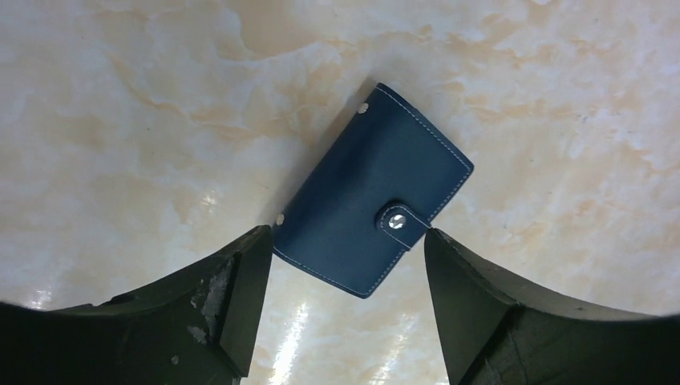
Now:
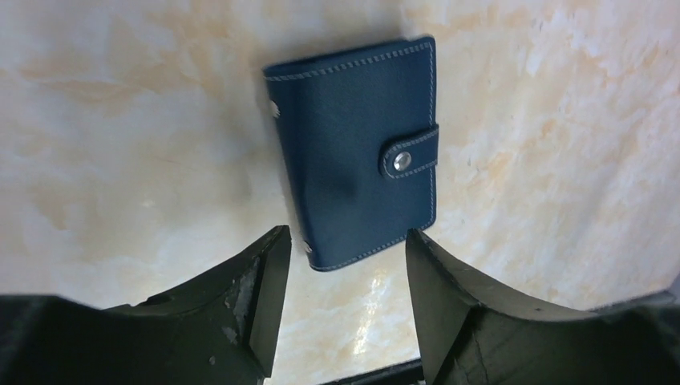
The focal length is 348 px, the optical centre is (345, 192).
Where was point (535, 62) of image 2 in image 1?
[577, 149]
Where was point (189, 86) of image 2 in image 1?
[293, 136]
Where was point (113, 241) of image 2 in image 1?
[214, 238]
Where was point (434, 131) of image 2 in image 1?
moved
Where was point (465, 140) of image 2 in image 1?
[503, 206]
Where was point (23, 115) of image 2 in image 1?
[185, 143]
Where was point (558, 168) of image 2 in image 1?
[594, 245]
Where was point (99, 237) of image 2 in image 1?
[206, 234]
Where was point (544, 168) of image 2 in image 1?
[579, 242]
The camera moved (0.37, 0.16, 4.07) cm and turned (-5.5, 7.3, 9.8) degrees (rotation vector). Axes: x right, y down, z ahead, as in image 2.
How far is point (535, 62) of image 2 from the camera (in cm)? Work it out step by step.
Match in image 1: (577, 149)
Lens distortion: small
With the camera's turn undone = (577, 149) rotated by (5.5, -7.3, -9.8) degrees = (509, 85)
Shift in x = 509 − 535 = -26 px
Pixels from centre = 509 − 345 = 164 px
Depth = (focal length × move right − pixels from centre × move ahead) ÷ shift = (348 × 0.37 − 164 × 4.07) ÷ (-26) = (128.76 − 667.48) ÷ (-26) = -538.72 ÷ (-26) = 20.7 cm
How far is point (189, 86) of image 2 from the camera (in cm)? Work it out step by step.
Match in image 1: (293, 136)
Lens distortion: small
With the camera's turn undone = (293, 136) rotated by (5.5, -7.3, -9.8) degrees = (233, 113)
Shift in x = 233 − 189 = 44 px
Pixels from centre = 233 − 345 = -112 px
Depth = (focal length × move right − pixels from centre × move ahead) ÷ shift = (348 × 0.37 − (-112) × 4.07) ÷ 44 = (128.76 − (-455.84)) ÷ 44 = 584.6 ÷ 44 = 13.3 cm
